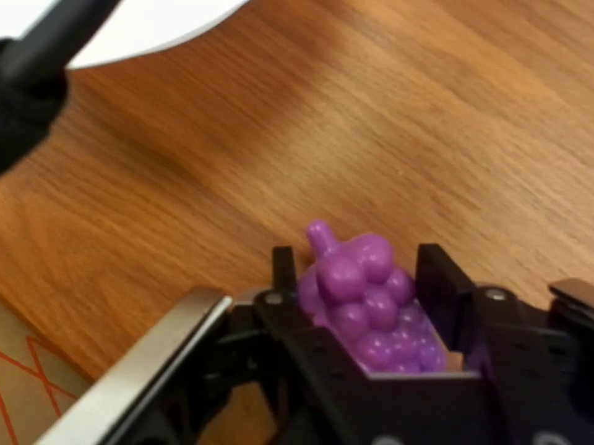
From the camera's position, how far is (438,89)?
0.207 metres

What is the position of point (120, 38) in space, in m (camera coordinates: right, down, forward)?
(-0.057, -0.059, 0.145)

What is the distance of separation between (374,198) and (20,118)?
150mm

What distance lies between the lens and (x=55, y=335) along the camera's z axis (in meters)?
0.200

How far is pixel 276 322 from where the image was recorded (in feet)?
0.369

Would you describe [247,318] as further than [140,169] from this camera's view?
No

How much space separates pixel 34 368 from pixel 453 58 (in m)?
0.234

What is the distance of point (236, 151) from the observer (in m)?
0.208

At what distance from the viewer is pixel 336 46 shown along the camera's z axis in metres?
0.212

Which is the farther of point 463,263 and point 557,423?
point 463,263

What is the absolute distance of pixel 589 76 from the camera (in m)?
0.205

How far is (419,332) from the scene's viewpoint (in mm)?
164

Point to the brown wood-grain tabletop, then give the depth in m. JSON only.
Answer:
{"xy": [419, 161], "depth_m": 0.204}

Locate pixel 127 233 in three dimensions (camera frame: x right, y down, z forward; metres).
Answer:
(-0.078, 0.005, 0.205)

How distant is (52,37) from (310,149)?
0.139 metres

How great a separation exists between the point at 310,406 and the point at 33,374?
0.166m

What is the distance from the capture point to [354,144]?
206mm
